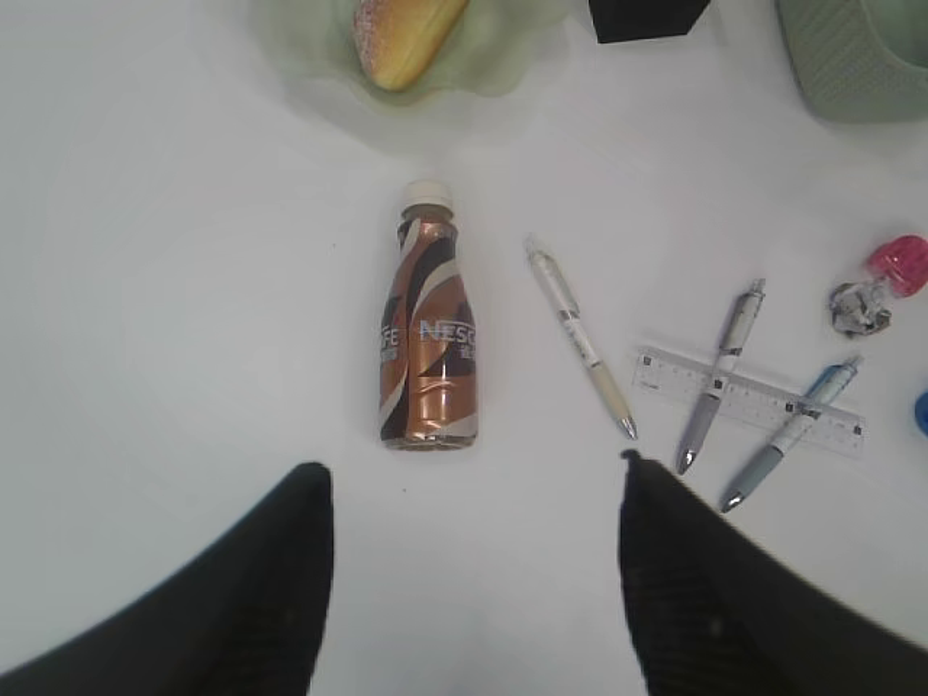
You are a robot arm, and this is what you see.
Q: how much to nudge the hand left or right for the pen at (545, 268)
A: Best guess: 48 millimetres to the right.
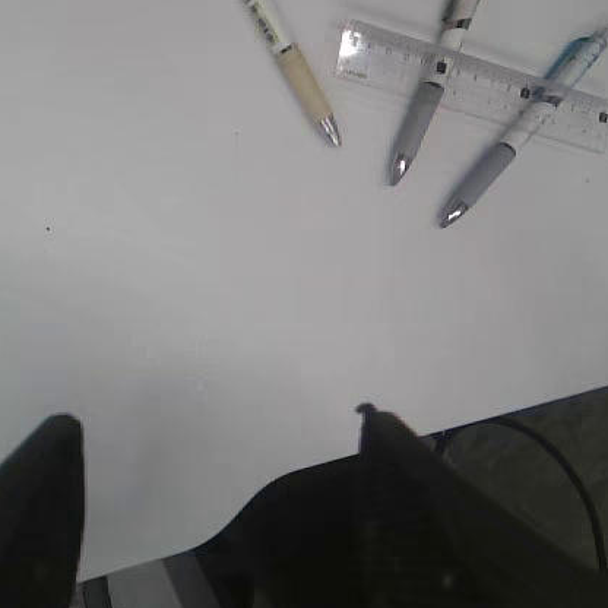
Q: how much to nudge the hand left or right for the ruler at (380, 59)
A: Best guess: 84 millimetres to the right.
